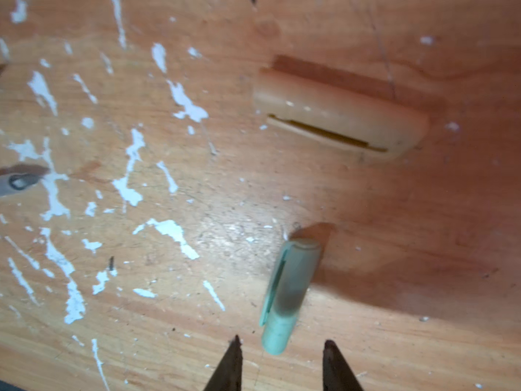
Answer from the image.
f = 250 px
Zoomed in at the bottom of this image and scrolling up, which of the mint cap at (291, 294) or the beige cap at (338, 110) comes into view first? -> the mint cap
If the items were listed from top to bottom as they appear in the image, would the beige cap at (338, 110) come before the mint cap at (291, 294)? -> yes
